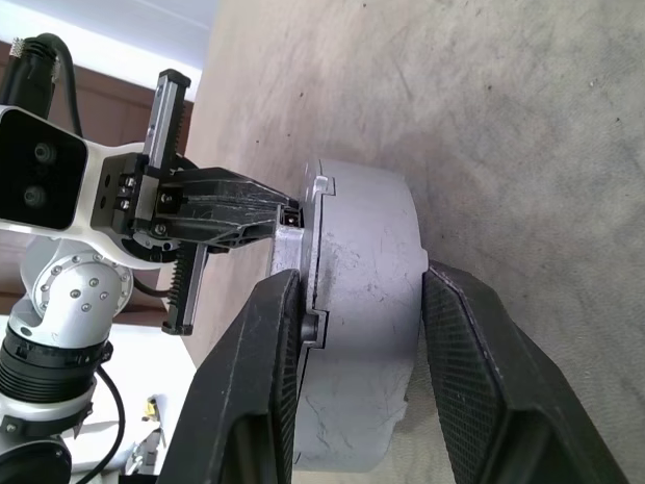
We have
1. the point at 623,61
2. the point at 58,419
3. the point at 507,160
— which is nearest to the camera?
the point at 623,61

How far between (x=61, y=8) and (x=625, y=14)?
1.110 metres

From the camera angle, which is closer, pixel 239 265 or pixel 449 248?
pixel 449 248

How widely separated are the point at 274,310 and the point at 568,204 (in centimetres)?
7.2

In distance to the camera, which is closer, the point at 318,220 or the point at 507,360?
the point at 507,360

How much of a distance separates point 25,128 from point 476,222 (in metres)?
0.162

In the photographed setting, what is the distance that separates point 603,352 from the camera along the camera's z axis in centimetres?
8.2

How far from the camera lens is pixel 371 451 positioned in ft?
0.333

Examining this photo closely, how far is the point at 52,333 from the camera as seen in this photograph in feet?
0.859

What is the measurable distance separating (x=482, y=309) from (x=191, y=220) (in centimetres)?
11.9

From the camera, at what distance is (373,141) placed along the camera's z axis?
0.174 m

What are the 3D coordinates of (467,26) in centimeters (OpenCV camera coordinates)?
(4.7, -7.0, 13.2)

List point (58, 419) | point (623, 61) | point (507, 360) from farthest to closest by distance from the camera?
point (58, 419)
point (623, 61)
point (507, 360)

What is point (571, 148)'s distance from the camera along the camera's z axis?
96 millimetres

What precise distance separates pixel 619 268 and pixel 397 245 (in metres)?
0.045

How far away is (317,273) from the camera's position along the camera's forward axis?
0.090 metres

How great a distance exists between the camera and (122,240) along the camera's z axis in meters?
0.175

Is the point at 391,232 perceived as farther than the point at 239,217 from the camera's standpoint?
No

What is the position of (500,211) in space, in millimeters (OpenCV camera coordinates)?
(48, -8, 110)

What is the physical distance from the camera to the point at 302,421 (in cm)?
9.3

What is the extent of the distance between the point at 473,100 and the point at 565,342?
0.076 m

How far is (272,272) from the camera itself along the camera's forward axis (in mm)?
99

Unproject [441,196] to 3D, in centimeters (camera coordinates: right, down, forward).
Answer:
(3.9, -1.5, 13.2)
